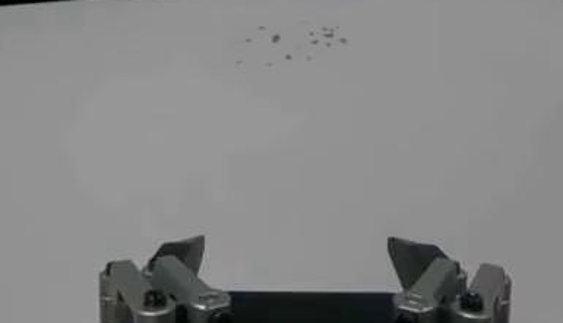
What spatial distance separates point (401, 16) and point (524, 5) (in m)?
0.14

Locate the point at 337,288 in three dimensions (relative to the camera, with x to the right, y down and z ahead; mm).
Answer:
(30, 70, 269)

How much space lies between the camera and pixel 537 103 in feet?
1.28

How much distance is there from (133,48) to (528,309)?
418 millimetres

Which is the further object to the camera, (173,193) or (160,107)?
(160,107)

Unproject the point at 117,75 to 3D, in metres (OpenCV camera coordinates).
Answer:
(-0.158, -0.083, 0.454)

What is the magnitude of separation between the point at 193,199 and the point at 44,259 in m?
0.10

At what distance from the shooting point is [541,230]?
0.29 metres

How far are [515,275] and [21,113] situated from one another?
401mm

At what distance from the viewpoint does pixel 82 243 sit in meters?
0.30

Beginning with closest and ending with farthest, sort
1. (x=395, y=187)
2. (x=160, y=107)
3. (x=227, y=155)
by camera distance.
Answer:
(x=395, y=187)
(x=227, y=155)
(x=160, y=107)

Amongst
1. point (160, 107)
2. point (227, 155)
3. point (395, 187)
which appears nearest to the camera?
point (395, 187)

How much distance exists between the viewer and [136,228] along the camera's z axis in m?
0.31

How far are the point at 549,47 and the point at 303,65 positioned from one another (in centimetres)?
23.7

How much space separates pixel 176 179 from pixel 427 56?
266 millimetres

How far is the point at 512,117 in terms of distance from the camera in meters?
0.38

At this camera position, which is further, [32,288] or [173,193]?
[173,193]

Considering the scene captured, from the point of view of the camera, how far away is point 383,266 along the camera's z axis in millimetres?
279

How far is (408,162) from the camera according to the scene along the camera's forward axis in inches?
13.48

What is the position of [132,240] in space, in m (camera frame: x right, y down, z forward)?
(-0.094, 0.049, 0.301)

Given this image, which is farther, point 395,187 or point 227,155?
point 227,155

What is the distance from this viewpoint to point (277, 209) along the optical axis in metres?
0.32

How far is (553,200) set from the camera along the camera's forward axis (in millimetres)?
310
